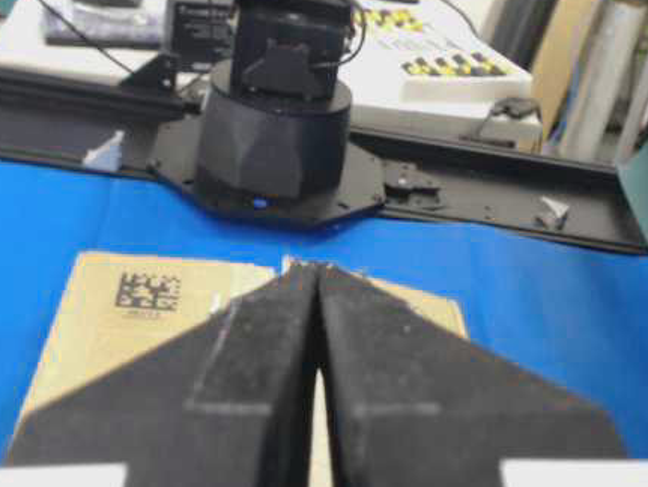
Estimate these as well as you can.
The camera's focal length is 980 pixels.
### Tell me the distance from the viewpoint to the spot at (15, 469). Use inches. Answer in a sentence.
The spot at (15, 469) has a depth from the camera of 3.4 inches.

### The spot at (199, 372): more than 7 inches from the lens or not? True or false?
false

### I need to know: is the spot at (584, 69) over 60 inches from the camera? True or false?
true

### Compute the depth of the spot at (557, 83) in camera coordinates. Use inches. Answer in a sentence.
Looking through the camera, the spot at (557, 83) is about 95.4 inches away.

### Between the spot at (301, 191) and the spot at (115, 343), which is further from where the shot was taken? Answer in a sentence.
Of the pair the spot at (115, 343) and the spot at (301, 191), the one farther out is the spot at (301, 191).

